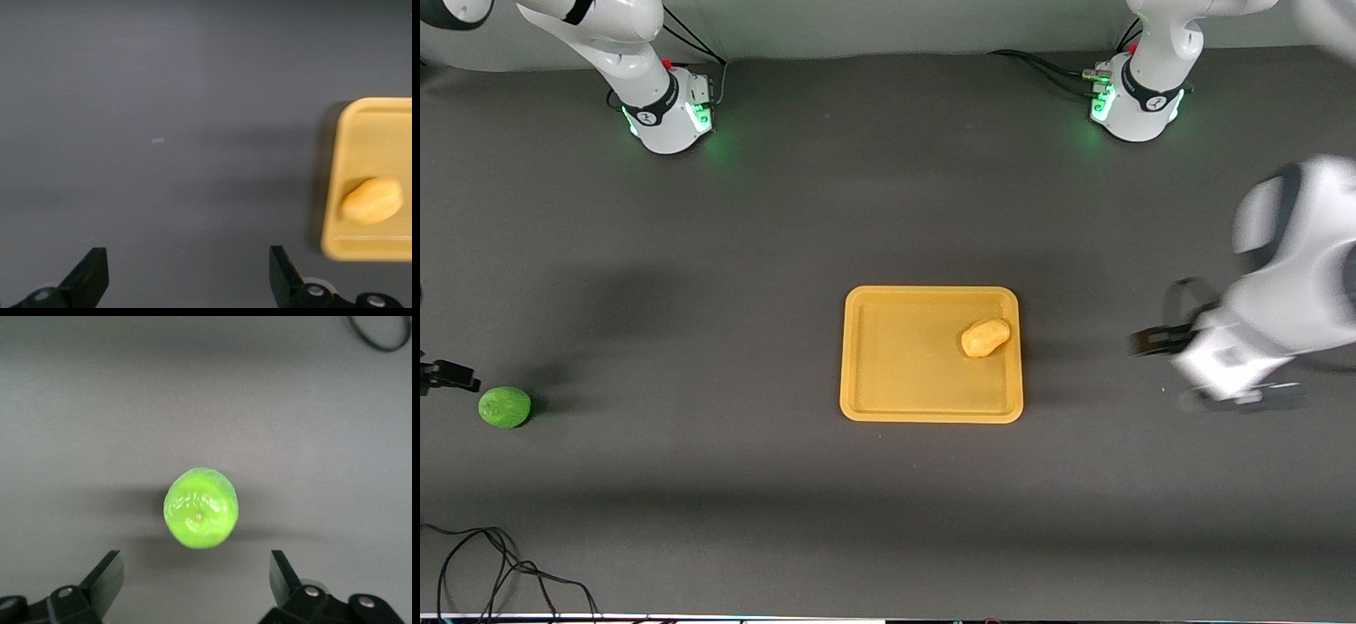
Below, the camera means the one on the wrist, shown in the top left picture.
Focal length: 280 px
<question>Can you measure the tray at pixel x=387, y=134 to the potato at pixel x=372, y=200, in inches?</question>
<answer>About 4.1 inches.</answer>
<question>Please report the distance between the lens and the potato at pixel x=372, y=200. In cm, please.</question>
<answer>About 41.7 centimeters.</answer>
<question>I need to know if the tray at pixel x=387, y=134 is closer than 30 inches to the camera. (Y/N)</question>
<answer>Y.</answer>
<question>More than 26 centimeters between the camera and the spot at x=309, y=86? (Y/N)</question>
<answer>Y.</answer>
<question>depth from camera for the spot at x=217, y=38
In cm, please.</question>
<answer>About 39.9 centimeters.</answer>
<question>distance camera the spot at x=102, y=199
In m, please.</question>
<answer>About 0.466 meters.</answer>
